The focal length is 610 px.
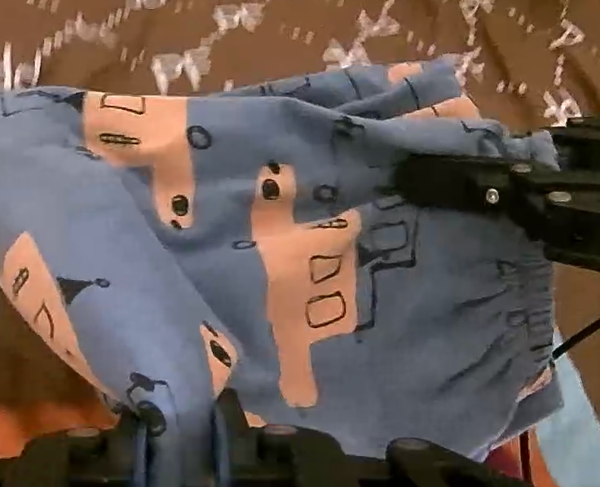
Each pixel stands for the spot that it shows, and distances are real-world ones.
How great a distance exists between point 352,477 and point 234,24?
31.8cm

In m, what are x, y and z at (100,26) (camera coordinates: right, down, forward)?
(-0.114, -0.131, 0.330)

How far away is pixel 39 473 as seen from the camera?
7.7 cm

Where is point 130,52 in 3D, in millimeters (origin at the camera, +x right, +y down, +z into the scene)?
(-92, -109, 320)

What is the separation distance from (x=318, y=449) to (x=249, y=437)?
0.050 ft

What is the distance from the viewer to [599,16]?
1.340 ft

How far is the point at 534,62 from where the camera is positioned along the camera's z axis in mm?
393

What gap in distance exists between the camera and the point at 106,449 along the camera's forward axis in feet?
0.31

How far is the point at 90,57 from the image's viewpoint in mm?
301

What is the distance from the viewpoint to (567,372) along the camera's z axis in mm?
315

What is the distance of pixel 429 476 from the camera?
8.4cm

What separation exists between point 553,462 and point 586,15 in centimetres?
32.5

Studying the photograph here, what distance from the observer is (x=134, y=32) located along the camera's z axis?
33.3 cm
